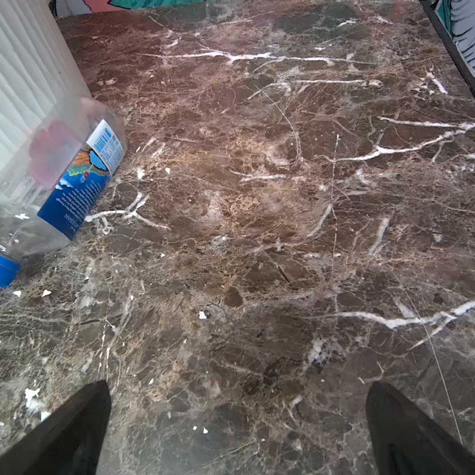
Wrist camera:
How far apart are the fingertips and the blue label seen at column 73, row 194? approximately 9.0 in
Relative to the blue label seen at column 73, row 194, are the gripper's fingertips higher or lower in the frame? lower
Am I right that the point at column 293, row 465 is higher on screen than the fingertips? no
